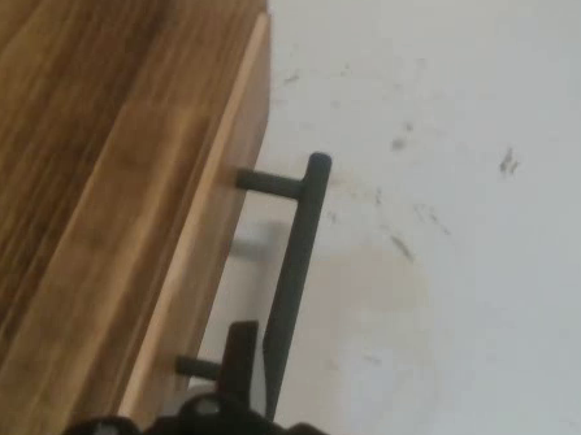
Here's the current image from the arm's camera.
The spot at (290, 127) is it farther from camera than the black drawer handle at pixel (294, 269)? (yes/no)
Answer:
yes
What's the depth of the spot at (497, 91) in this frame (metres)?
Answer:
0.615 m
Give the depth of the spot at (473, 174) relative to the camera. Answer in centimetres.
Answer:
56.8 cm
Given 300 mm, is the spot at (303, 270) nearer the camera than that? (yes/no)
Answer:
no
